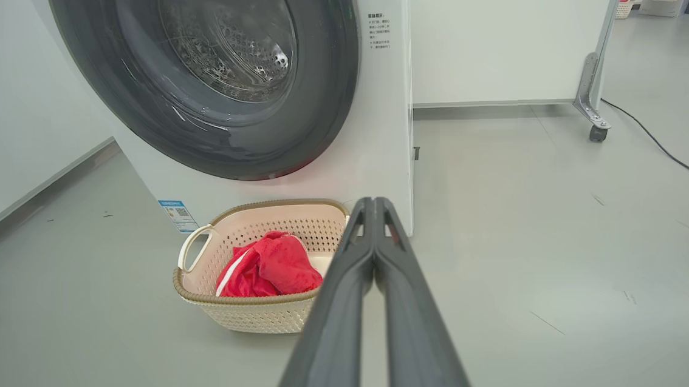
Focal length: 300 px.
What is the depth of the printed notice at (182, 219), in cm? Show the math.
True span ≈ 9.3 cm
Opposite edges: (169, 200), (191, 232)
Span in pixels = √((191 - 169)² + (232 - 200)²) = 39 px
Distance = focal length · true span / span in pixels = 300 · 9.3 / 39 = 71.5 cm
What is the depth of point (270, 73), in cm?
48.2
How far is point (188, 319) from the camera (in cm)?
55.5
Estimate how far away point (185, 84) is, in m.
0.51
